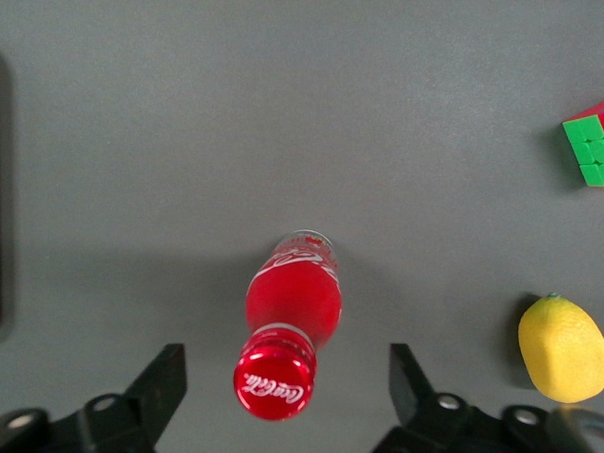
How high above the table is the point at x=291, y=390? 18.3 cm
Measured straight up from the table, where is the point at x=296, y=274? 11.2 cm
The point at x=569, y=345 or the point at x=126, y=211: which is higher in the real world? the point at x=569, y=345
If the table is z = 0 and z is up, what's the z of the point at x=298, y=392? 18.3 cm
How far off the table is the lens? 30.0 cm
